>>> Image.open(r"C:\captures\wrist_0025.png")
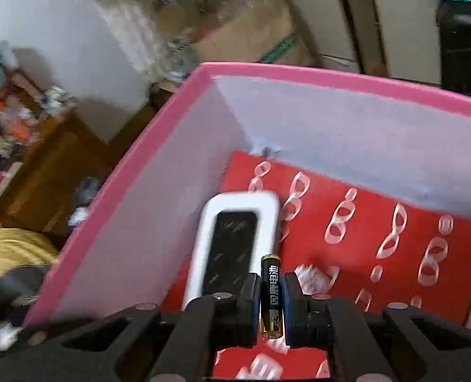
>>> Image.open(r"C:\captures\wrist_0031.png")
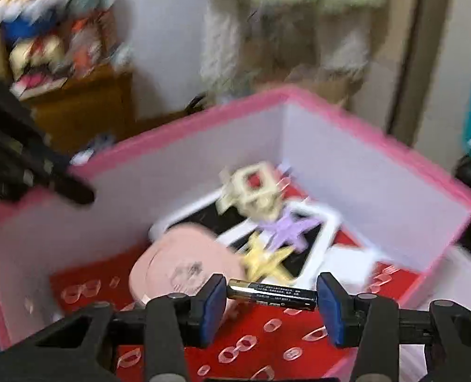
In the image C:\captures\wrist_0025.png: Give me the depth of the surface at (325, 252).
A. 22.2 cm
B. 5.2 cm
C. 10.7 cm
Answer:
A. 22.2 cm
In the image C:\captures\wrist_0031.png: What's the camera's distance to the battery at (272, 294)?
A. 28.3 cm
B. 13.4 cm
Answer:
B. 13.4 cm
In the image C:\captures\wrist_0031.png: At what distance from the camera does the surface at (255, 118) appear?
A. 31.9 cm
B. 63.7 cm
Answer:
A. 31.9 cm
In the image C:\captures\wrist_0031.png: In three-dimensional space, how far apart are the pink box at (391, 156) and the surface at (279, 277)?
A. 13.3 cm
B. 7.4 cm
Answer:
A. 13.3 cm
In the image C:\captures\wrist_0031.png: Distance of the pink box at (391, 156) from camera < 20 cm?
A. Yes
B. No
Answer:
B. No
